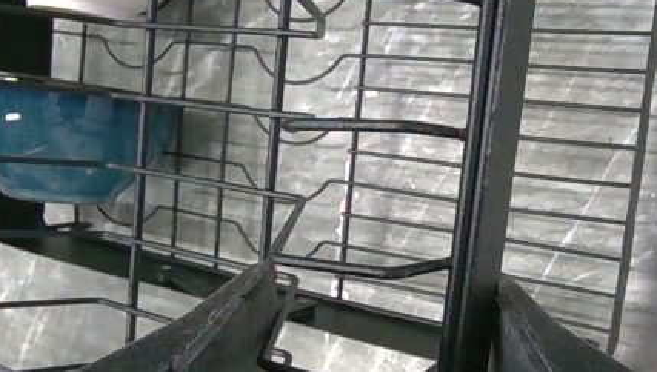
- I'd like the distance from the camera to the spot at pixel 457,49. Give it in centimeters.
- about 36.7 centimeters
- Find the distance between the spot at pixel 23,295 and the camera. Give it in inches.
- about 21.9 inches
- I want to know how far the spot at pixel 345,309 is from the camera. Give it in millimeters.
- about 375 millimeters
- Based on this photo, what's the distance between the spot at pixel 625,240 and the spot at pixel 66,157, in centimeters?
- about 29.7 centimeters
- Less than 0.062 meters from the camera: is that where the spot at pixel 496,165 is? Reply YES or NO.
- NO
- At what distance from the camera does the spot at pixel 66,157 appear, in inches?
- about 14.7 inches
